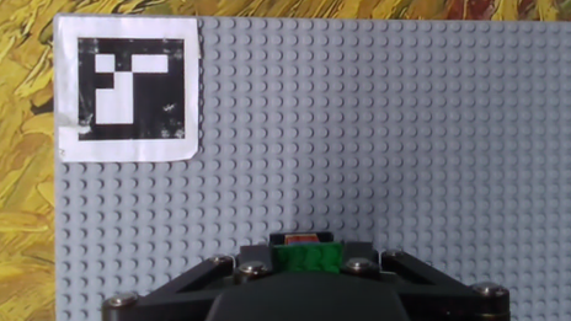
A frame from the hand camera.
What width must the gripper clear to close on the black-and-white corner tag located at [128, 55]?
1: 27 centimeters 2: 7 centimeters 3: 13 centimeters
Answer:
2
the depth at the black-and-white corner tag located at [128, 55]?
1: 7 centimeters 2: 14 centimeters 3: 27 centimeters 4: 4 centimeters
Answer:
3
